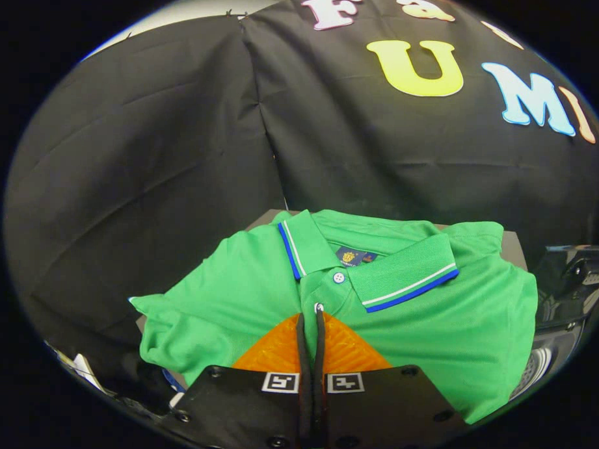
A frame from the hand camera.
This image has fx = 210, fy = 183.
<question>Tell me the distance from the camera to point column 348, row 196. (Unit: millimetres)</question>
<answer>830 millimeters.</answer>
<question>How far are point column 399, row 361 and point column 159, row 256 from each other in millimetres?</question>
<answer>725 millimeters.</answer>
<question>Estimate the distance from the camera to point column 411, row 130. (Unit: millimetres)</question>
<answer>582 millimeters.</answer>
